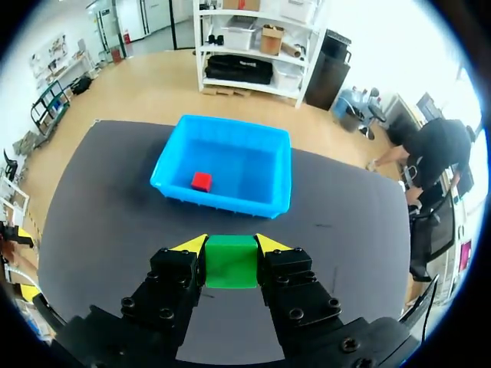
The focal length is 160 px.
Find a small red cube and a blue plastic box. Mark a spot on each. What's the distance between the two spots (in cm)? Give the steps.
Small red cube: pixel (202, 180), depth ≈ 29.1 cm
Blue plastic box: pixel (246, 156), depth ≈ 35.8 cm
Gap in the image plane ≈ 9.9 cm
Depth gap = 35.8 - 29.1 = 6.7 cm
Total distance = √(gap in the image plane² + depth gap²) = √(9.9² + 6.7²) = 12.0 cm
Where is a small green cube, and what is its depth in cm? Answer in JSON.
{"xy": [231, 254], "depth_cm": 9.3}
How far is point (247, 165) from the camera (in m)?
0.347
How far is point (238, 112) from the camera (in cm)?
148.3
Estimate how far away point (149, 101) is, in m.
1.537
